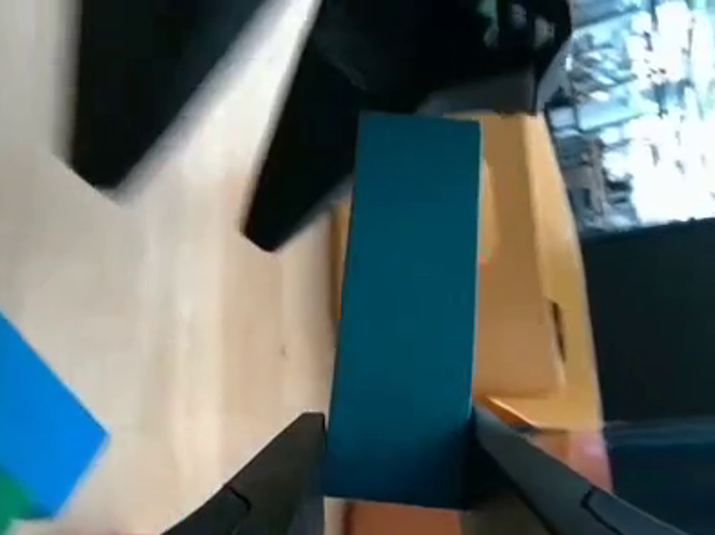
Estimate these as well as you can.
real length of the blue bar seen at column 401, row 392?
7.1cm.
